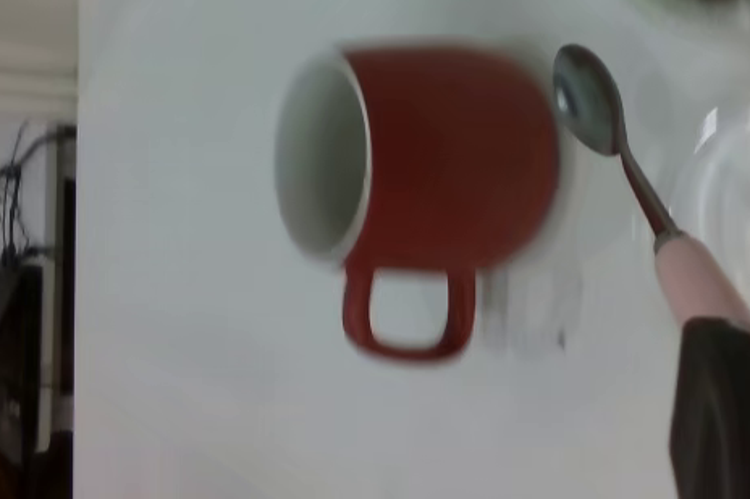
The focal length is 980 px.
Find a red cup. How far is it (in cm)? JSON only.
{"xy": [417, 152], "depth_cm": 34.1}
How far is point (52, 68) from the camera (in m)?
0.951
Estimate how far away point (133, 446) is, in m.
0.789
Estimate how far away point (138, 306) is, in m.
0.793
